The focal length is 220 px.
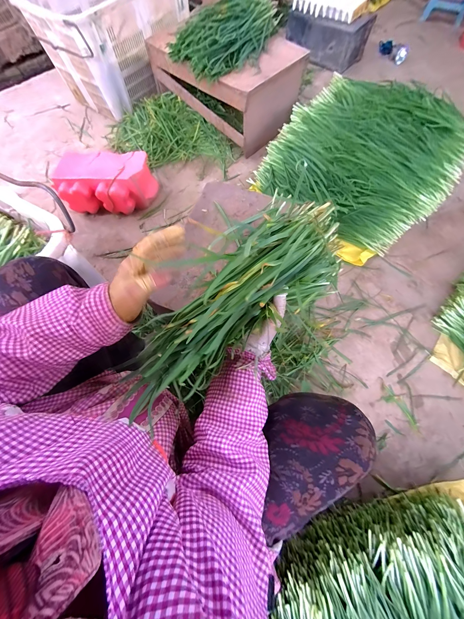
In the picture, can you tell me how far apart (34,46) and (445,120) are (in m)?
2.224

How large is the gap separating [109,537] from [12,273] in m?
0.380

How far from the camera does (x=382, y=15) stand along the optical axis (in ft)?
4.820

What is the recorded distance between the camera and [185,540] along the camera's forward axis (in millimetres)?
195

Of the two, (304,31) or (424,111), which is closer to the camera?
(424,111)

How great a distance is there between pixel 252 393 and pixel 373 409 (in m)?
0.539

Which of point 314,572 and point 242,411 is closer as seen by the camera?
point 242,411

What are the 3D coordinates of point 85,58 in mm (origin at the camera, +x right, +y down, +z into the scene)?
(-593, -1015, 900)

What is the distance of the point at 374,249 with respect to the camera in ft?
2.707

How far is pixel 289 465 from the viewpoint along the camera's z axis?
12.35 inches

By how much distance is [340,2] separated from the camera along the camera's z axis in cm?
110.5

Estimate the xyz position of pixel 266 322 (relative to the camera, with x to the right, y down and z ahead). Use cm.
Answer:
(5.6, 2.0, 35.7)

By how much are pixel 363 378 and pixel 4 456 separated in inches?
31.08

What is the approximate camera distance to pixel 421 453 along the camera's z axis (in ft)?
2.070

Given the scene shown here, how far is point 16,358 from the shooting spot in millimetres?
284

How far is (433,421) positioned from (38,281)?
3.315 ft

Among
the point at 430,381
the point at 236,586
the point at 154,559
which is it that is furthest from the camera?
the point at 430,381

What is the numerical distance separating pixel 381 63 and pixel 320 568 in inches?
86.75

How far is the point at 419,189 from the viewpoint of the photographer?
0.730 meters

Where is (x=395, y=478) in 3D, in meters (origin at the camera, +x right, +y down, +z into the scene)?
(0.447, 0.463, 0.609)

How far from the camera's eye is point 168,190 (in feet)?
3.221

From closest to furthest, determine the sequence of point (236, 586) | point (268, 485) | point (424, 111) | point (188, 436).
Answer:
1. point (236, 586)
2. point (268, 485)
3. point (188, 436)
4. point (424, 111)
